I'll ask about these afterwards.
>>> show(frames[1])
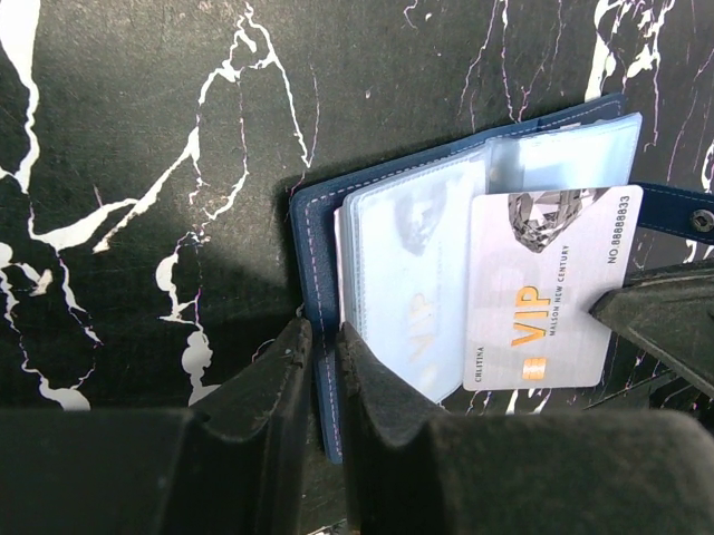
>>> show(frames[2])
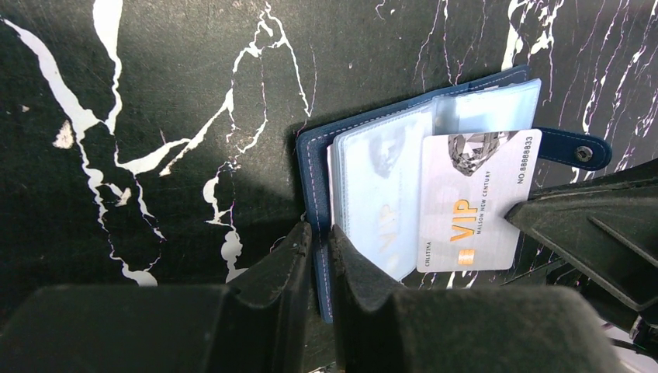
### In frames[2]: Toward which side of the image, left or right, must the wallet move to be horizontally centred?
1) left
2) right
1) left

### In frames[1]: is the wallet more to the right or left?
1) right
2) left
1) right

